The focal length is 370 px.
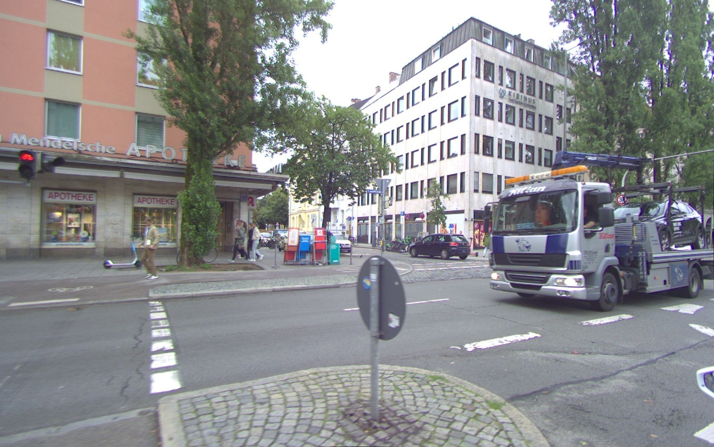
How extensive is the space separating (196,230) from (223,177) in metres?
5.17

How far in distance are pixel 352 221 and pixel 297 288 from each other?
144ft

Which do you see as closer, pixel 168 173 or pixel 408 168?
pixel 168 173

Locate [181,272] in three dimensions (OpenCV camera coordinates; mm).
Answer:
(-5777, 1436, 11860)

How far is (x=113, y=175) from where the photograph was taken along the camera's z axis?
55.0 feet

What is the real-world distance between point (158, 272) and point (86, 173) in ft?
27.4

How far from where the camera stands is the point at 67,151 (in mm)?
14509

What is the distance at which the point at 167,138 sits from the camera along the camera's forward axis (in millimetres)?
17709

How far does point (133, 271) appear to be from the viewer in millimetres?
11759

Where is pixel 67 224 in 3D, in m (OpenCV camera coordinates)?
(-14.98, -0.08, 18.75)

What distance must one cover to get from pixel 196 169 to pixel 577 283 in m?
12.3

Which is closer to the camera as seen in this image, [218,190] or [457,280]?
[457,280]

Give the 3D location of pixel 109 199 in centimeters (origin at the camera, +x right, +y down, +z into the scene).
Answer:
(-1140, -118, 1669)

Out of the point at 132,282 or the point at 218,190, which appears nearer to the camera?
the point at 132,282

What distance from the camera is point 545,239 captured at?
785cm

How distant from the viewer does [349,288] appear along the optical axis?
9.89m

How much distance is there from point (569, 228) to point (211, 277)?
973 centimetres

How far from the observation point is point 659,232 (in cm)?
865

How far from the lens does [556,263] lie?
7.69 metres

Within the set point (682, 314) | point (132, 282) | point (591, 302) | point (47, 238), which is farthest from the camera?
point (47, 238)

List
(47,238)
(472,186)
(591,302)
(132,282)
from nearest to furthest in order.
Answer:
(591,302) < (132,282) < (47,238) < (472,186)

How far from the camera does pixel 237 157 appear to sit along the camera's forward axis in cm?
1785

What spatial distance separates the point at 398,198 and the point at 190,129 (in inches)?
1245
